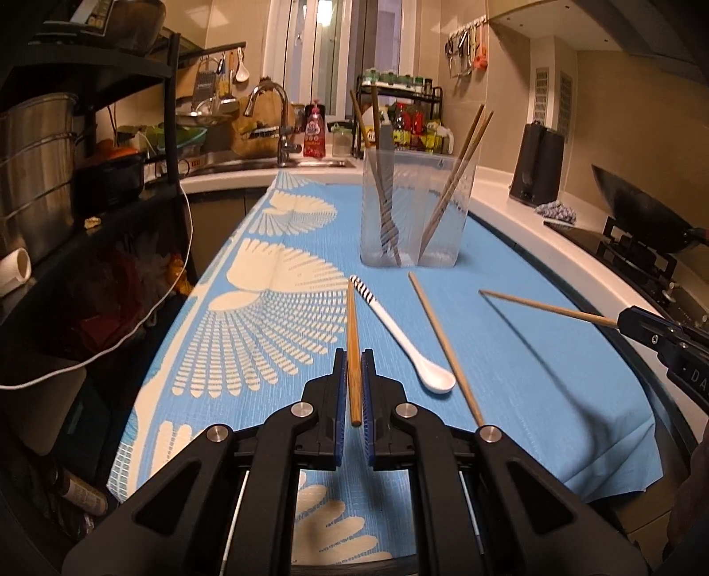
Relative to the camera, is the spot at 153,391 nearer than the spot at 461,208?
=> yes
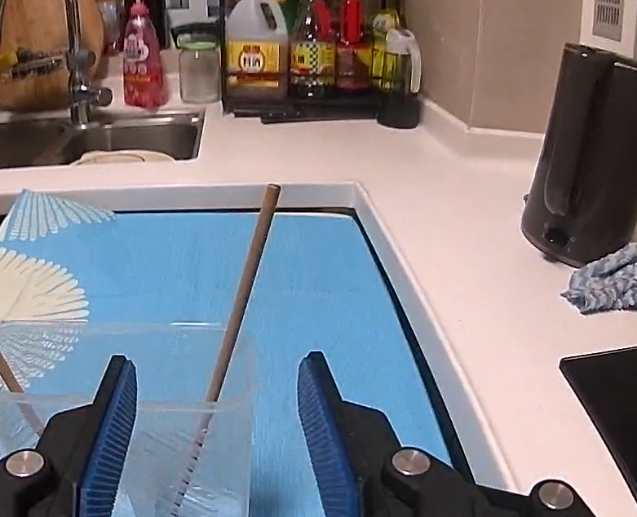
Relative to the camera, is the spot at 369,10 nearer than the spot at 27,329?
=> no
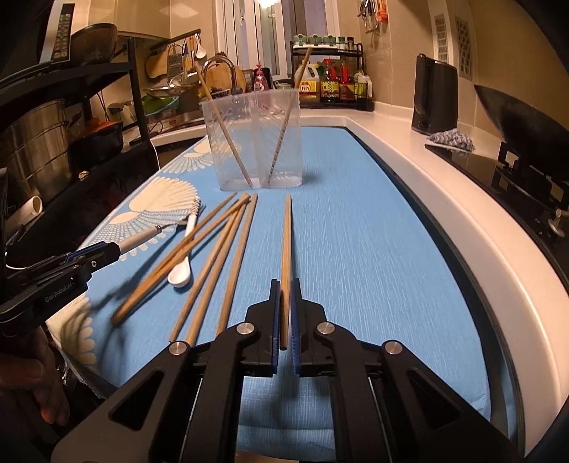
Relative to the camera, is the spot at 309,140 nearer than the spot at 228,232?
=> no
